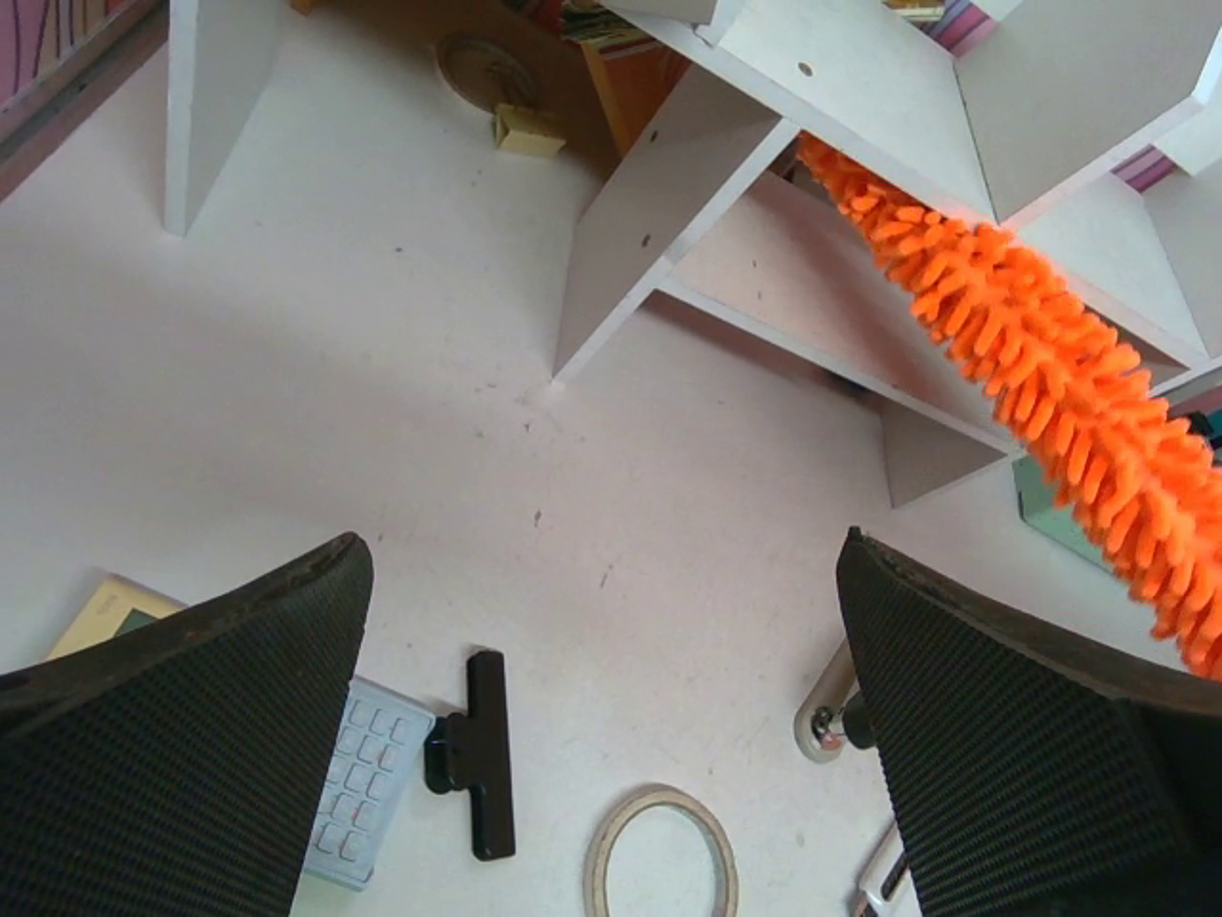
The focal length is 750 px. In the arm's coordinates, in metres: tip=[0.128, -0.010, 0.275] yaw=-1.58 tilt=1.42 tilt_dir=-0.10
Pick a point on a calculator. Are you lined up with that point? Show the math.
Calculator: at (384, 730)
Where the gripper would land if lowered vertically: (331, 742)
Offset right in the image ≈ 0.020 m
Offset up in the image ≈ 0.004 m
Image right, in the arm's axes = (cos(yaw), sin(yaw)) = (cos(-1.58), sin(-1.58)) = (-0.009, -1.000)
Image up, in the arm's axes = (-sin(yaw), cos(yaw)) = (1.000, -0.009)
Move = offset right * image right + offset up * image up = 0.020 * (-0.009, -1.000) + 0.004 * (1.000, -0.009) = (0.004, -0.020) m
New position = tip + move = (0.128, -0.010) + (0.004, -0.020) = (0.132, -0.030) m
Length of the move = sqrt(0.004^2 + (-0.020)^2) = 0.02040 m
Lined up (within 0.02 m)? 0.02040 >= 0.02, so no
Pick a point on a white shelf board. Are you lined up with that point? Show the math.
White shelf board: at (783, 268)
Where the gripper would land if lowered vertically: (331, 742)
Offset right in the image ≈ 0.209 m
Offset up in the image ≈ 0.289 m
Image right, in the arm's axes = (cos(yaw), sin(yaw)) = (cos(-1.58), sin(-1.58)) = (-0.009, -1.000)
Image up, in the arm's axes = (-sin(yaw), cos(yaw)) = (1.000, -0.009)
Move = offset right * image right + offset up * image up = 0.209 * (-0.009, -1.000) + 0.289 * (1.000, -0.009) = (0.287, -0.212) m
New position = tip + move = (0.128, -0.010) + (0.287, -0.212) = (0.415, -0.222) m
Length of the move = sqrt(0.287^2 + (-0.212)^2) = 0.357 m
Lined up (within 0.02 m)? 0.357 >= 0.02, so no
